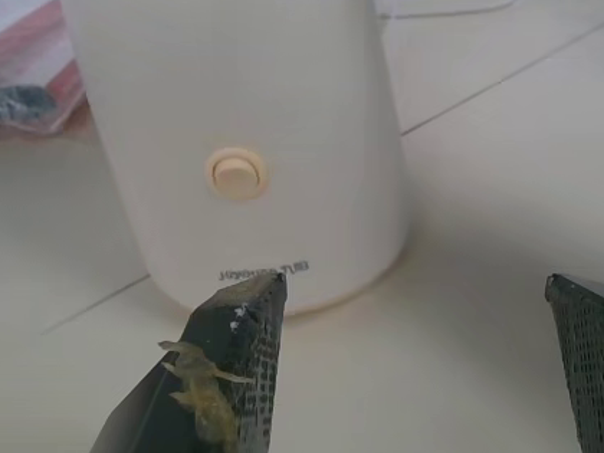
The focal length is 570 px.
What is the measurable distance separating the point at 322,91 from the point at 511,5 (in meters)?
0.357

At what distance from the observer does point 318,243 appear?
0.238 meters

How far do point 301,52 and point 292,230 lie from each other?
0.231 feet

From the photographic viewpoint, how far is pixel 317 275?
0.246 m

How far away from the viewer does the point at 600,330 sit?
0.251ft

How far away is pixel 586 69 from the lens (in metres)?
0.382

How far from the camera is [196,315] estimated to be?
0.256ft

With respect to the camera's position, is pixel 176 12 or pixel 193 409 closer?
pixel 193 409

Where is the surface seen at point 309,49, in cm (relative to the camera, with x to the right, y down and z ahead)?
(0.3, -6.0, 19.5)

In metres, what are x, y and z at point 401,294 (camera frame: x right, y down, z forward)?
(0.046, 0.031, 0.259)

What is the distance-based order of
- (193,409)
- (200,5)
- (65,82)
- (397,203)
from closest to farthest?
(193,409) → (200,5) → (397,203) → (65,82)

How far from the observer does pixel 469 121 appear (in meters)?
0.354

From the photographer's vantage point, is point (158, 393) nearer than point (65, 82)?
Yes

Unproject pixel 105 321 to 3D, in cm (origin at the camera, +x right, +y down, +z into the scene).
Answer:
(-9.4, 4.6, 28.2)

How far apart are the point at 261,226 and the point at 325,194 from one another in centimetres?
2.8

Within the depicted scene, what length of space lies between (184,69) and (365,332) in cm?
12.9

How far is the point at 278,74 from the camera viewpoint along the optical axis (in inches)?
7.63

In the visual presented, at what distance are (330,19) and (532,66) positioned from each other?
25.7 centimetres

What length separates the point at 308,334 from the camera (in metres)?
0.250

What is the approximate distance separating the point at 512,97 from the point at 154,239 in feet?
0.829

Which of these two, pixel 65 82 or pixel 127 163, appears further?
pixel 65 82

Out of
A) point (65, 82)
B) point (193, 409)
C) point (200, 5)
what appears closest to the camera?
point (193, 409)

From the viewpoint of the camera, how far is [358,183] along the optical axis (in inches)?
9.17
